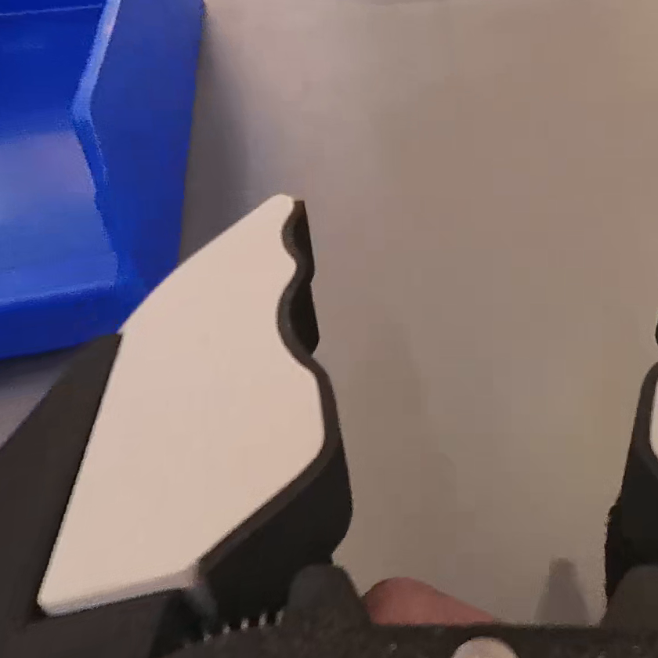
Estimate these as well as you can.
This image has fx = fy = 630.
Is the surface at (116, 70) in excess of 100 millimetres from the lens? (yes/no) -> Yes.
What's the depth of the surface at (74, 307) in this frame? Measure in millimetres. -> I'd say 214 millimetres.
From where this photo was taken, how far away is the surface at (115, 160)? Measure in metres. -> 0.197 metres.
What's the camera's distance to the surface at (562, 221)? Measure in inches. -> About 10.1 inches.
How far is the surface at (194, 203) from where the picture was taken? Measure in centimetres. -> Depth: 30.0 centimetres.
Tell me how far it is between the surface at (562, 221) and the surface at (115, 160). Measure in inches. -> It's about 6.7 inches.
